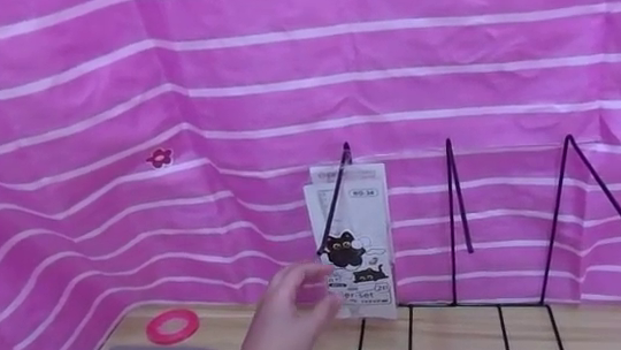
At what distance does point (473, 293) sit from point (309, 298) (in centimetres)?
23.7

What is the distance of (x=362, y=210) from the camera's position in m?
0.562

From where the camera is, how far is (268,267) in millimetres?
733

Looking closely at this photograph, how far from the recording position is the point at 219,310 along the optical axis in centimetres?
76.2

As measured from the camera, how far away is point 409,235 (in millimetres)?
666

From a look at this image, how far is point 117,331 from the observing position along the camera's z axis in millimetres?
745

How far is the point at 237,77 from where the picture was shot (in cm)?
59.1

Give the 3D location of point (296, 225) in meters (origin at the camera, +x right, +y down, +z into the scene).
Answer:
(-0.016, 0.068, 0.652)

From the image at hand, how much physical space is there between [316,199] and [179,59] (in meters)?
0.208

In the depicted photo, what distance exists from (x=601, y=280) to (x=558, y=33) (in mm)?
348

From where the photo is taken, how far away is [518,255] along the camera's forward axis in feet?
2.137

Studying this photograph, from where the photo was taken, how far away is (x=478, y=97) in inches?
22.21

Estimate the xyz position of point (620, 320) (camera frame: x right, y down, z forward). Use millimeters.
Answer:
(404, 209, 636)

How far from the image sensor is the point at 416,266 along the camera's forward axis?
0.694m

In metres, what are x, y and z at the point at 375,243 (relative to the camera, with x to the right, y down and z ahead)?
(0.070, 0.084, 0.578)
